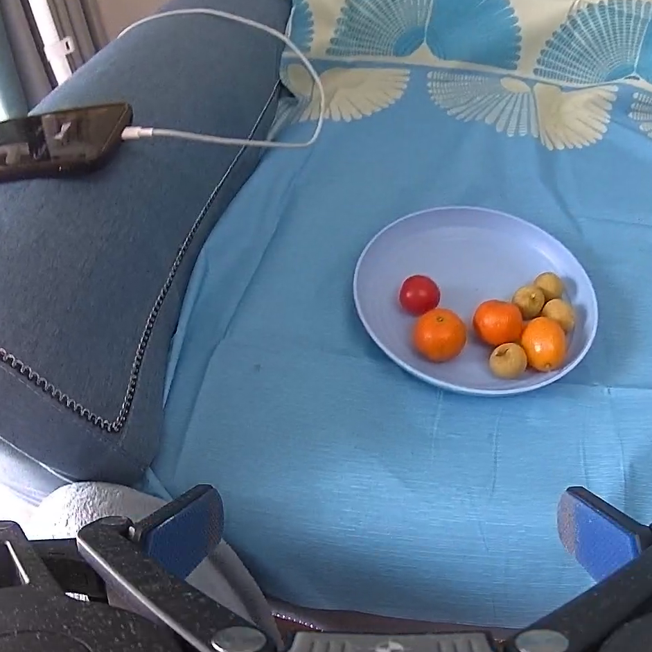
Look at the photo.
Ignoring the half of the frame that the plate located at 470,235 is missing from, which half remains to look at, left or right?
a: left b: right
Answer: b
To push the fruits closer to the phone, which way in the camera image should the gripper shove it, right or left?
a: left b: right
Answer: a
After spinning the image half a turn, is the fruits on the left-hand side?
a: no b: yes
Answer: b
